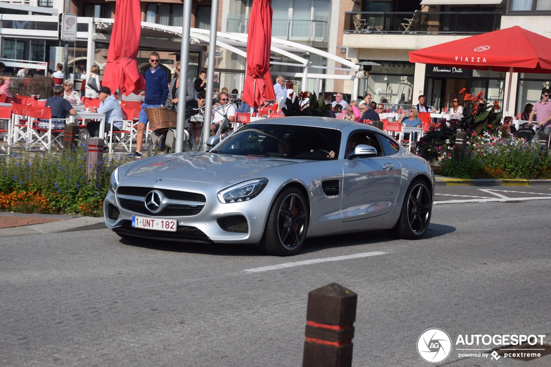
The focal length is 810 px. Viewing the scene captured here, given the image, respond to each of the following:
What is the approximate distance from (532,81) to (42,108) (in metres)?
30.1

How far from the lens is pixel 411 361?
5.11 m

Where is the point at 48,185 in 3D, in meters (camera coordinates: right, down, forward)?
(-2.94, 0.02, 10.47)

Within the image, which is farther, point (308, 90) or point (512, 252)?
point (308, 90)

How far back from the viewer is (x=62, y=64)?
32062 millimetres

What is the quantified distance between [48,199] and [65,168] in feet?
1.62

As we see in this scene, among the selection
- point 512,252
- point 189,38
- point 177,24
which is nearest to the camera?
point 512,252

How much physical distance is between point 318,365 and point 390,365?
6.03 feet

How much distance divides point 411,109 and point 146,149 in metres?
7.65

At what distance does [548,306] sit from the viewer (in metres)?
6.96

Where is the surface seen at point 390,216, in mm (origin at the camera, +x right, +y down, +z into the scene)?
(1373, 391, 9641)

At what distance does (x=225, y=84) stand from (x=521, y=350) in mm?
36884

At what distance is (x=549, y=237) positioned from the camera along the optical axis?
11.1 metres

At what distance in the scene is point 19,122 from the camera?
18016 mm

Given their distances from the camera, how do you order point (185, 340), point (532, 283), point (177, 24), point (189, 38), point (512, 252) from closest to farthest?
1. point (185, 340)
2. point (532, 283)
3. point (512, 252)
4. point (189, 38)
5. point (177, 24)

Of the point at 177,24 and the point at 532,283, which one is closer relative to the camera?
the point at 532,283

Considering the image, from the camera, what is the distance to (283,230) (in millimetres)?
8094

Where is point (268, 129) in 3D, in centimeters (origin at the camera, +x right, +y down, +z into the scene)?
(-8, -63, 937)

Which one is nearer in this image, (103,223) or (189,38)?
(103,223)

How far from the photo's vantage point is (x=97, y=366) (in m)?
4.54

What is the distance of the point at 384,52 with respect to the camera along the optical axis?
45375 mm

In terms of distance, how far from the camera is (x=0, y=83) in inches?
835

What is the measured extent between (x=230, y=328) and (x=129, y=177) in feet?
10.3
